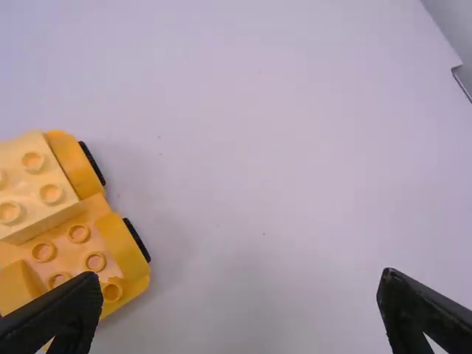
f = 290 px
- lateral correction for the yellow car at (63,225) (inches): left: 3.2
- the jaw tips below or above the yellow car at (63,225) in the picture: below
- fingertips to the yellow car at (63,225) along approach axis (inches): 1.5
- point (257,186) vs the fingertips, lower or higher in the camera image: higher
